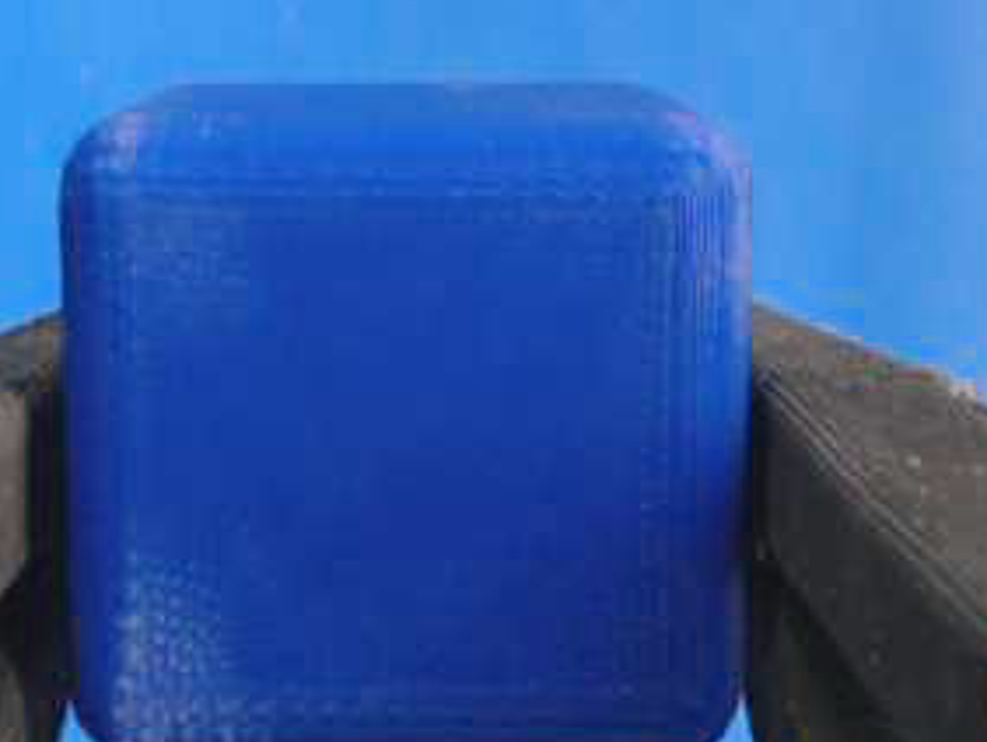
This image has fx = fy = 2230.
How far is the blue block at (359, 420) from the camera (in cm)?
13.3
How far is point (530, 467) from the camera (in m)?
0.133
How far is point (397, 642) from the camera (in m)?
0.134
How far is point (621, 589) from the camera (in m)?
0.134
